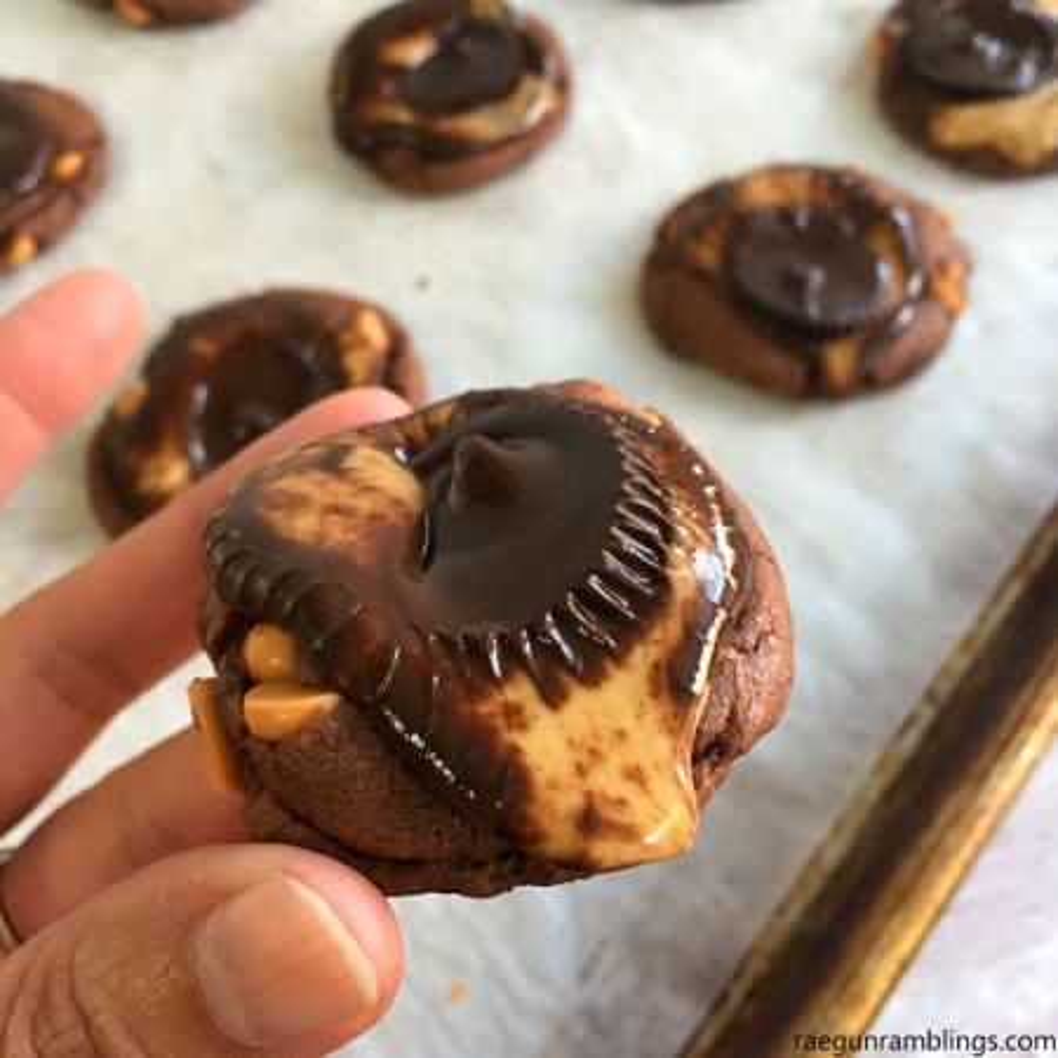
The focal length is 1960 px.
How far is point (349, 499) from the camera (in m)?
0.176
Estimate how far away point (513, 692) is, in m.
0.165
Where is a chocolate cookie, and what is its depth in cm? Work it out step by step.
Pixel: (487, 643)
Endpoints: (191, 690), (784, 600)
Apparent span = √((784 − 191)² + (690 − 600)²) = 600 px
Actual span ≈ 5.2 cm
Depth = focal length × actual span ÷ apparent span = 1960 × 5.2 ÷ 600 = 17.0 cm
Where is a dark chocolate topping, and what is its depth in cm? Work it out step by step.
Pixel: (480, 574)
Endpoints: (212, 579), (730, 570)
Apparent span = √((730 − 212)² + (579 − 570)²) = 518 px
Actual span ≈ 4.5 cm
Depth = focal length × actual span ÷ apparent span = 1960 × 4.5 ÷ 518 = 17.0 cm
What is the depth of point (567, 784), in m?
0.164
